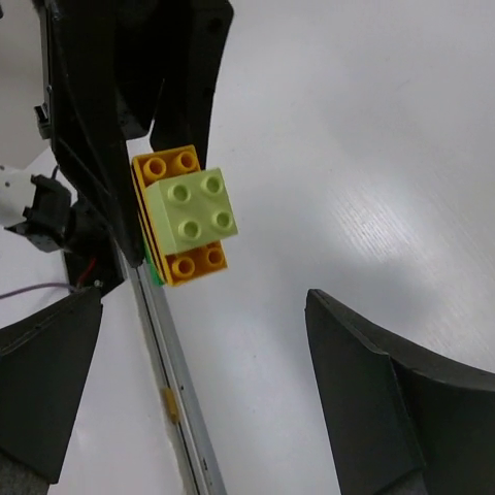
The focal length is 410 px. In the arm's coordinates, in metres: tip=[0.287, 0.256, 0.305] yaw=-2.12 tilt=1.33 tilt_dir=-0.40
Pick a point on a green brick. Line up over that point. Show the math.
Green brick: pixel (189, 206)
Where the gripper would land: (370, 374)
Error right in the image: about -0.009 m
Error up in the image: about 0.042 m
Image right, in the arm's axes = (cos(yaw), sin(yaw)) = (cos(-2.12), sin(-2.12)) = (-0.522, -0.853)
Image up, in the arm's axes = (-sin(yaw), cos(yaw)) = (0.853, -0.522)
Move = error right * image right + error up * image up = -0.009 * (-0.522, -0.853) + 0.042 * (0.853, -0.522) = (0.041, -0.014) m
New position = tip + move = (0.287, 0.256) + (0.041, -0.014) = (0.328, 0.242) m
Distance to move = sqrt(0.041^2 + (-0.014)^2) = 0.043 m
Lined up before the move (within 0.02 m)? 0.043 >= 0.02, so no
